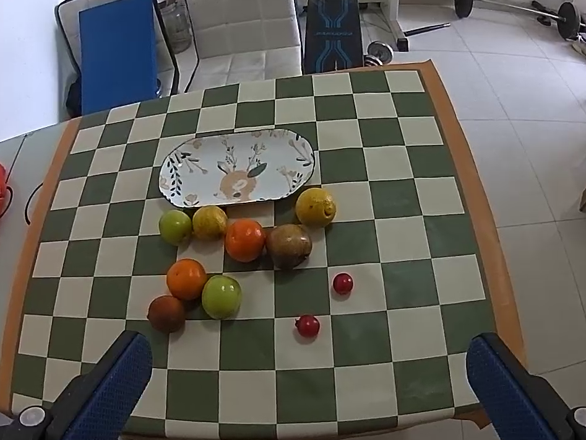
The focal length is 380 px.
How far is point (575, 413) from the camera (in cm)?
6.7
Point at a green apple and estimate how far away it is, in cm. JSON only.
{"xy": [223, 292], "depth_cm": 50.5}
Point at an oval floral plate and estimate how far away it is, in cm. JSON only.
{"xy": [243, 166], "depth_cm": 65.5}
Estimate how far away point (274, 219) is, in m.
0.61
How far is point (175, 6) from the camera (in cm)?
190.2
